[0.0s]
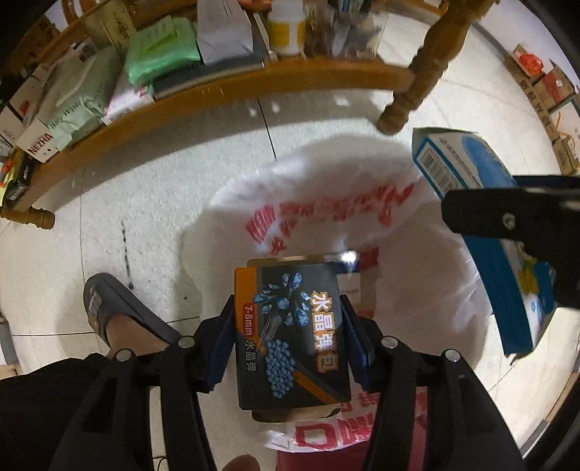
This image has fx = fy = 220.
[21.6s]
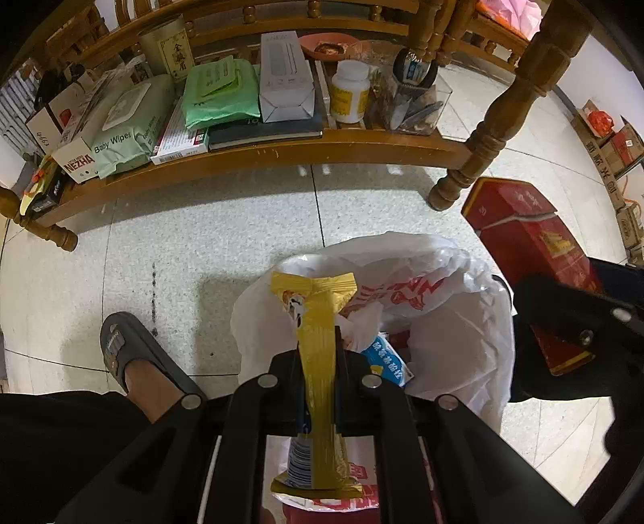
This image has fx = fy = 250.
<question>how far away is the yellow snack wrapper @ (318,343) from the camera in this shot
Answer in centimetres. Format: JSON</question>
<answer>{"estimate_cm": 8.7}</answer>
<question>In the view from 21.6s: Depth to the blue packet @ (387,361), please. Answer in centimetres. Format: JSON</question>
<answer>{"estimate_cm": 30.9}</answer>
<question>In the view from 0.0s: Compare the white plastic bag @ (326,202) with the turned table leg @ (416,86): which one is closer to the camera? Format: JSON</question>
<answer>{"estimate": "white plastic bag"}</answer>
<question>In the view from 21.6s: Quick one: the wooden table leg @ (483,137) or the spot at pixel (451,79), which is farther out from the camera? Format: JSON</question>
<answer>{"estimate": "spot at pixel (451,79)"}</answer>
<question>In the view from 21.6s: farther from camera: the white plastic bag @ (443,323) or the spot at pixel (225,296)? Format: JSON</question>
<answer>{"estimate": "spot at pixel (225,296)"}</answer>
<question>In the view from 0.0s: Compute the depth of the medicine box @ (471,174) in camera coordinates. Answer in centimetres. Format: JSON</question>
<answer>{"estimate_cm": 6.8}</answer>
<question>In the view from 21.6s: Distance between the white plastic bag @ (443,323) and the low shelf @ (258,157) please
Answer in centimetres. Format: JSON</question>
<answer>{"estimate_cm": 30.9}</answer>
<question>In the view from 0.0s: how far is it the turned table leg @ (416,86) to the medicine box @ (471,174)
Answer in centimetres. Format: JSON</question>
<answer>{"estimate_cm": 32.0}</answer>
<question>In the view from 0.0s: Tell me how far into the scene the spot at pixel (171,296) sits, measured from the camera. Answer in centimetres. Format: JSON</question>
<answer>{"estimate_cm": 35.2}</answer>
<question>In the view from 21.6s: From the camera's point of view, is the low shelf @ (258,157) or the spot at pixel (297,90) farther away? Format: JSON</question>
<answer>{"estimate": "low shelf @ (258,157)"}</answer>
